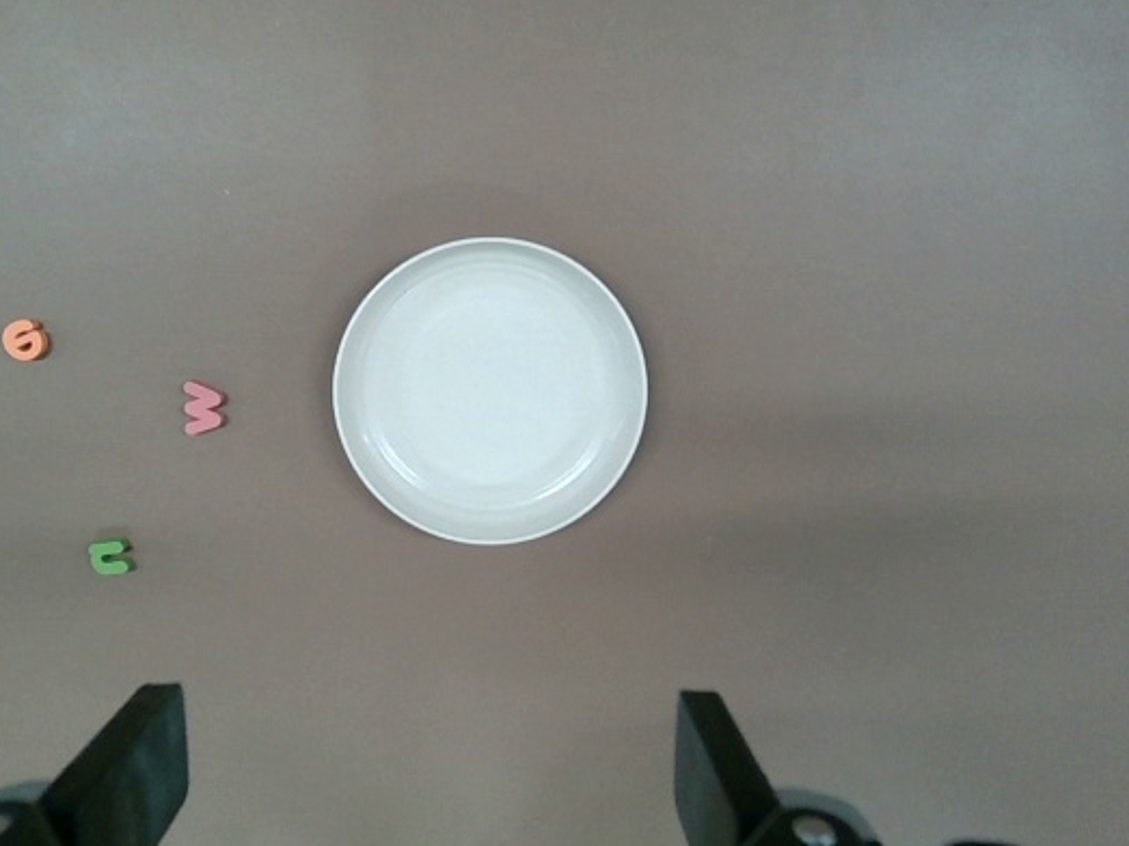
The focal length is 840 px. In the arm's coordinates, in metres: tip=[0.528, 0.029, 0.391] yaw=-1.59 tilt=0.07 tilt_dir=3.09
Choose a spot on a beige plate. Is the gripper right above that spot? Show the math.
Beige plate: pixel (491, 389)
Spot straight below the gripper: (472, 385)
Error right in the image ≈ 0.013 m
Error up in the image ≈ -0.003 m
Image right, in the arm's axes = (cos(yaw), sin(yaw)) = (cos(-1.59), sin(-1.59)) = (-0.019, -1.000)
Image up, in the arm's axes = (-sin(yaw), cos(yaw)) = (1.000, -0.019)
Move = error right × image right + error up × image up = 0.013 × (-0.019, -1.000) + (-0.003) × (1.000, -0.019) = (-0.003, -0.013) m
New position = tip + move = (0.528, 0.029) + (-0.003, -0.013) = (0.525, 0.016) m
Length of the move = √((-0.003)² + (-0.013)²) = 0.013 m
Lined up (within 0.02 m)? 0.013 < 0.02, so yes
